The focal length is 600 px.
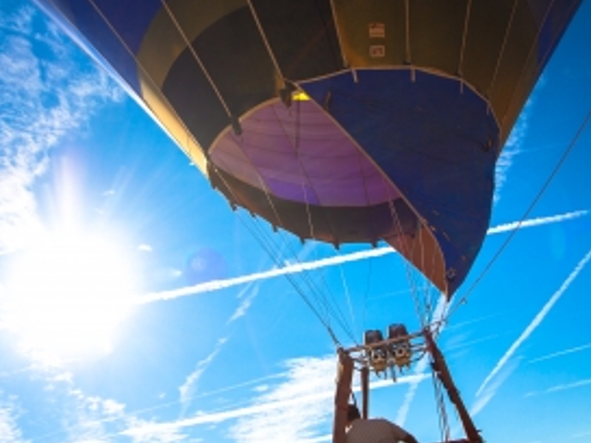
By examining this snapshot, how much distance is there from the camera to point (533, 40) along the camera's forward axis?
7.90 metres

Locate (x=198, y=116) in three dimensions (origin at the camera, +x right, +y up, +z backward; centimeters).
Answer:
(-119, 129, -763)

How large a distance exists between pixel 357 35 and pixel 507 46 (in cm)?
208

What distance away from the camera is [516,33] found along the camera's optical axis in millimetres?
7481

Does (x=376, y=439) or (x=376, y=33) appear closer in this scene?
(x=376, y=439)

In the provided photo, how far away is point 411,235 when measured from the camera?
28.0ft

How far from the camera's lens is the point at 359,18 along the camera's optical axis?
6.59m

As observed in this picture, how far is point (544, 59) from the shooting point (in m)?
8.74

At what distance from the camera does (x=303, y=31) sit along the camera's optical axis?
6581 mm

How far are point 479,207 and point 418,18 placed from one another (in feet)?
7.12

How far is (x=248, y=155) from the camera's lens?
28.7 ft

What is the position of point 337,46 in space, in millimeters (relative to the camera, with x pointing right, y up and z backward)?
(468, 1852, -6578)

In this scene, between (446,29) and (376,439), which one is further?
(446,29)

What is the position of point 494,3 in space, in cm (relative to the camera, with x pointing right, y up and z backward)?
(233, 252, -713)

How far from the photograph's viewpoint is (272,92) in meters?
6.86

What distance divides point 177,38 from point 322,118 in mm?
2171

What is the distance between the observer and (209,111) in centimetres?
751

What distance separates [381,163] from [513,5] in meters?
2.89

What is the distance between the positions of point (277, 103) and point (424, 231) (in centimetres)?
244

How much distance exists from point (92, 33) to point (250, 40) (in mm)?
2680
